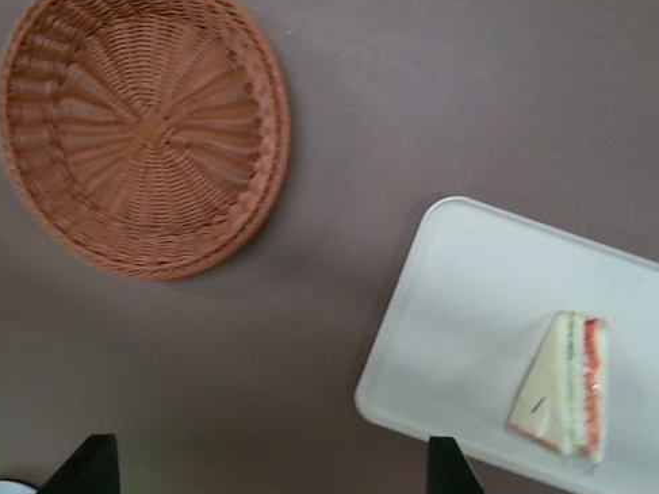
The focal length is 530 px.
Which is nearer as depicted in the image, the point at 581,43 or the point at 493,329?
the point at 581,43

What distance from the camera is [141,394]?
0.61 metres

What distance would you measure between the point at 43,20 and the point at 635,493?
0.78 metres

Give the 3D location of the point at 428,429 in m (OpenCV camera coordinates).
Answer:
(0.111, 0.206, 0.584)

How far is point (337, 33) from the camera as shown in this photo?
515mm

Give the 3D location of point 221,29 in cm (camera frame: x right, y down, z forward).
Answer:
(-10.1, -20.2, 49.5)

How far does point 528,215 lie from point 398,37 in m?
0.22

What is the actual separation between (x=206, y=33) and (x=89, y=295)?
1.036ft

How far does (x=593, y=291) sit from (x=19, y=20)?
2.010 ft

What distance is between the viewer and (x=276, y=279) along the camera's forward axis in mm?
568

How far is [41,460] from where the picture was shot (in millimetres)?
645

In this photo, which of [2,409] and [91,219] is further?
[2,409]

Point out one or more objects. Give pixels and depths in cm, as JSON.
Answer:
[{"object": "sandwich", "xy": [562, 389], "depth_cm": 50.0}, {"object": "cream tray", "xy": [460, 295], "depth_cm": 55.2}, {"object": "reddish-brown wicker basket", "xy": [145, 119], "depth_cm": 53.5}]

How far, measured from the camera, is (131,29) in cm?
51.9

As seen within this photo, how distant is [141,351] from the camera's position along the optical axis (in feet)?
1.97

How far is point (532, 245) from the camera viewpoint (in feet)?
1.76

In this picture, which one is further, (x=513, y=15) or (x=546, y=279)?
(x=546, y=279)

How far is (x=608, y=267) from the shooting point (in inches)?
20.97
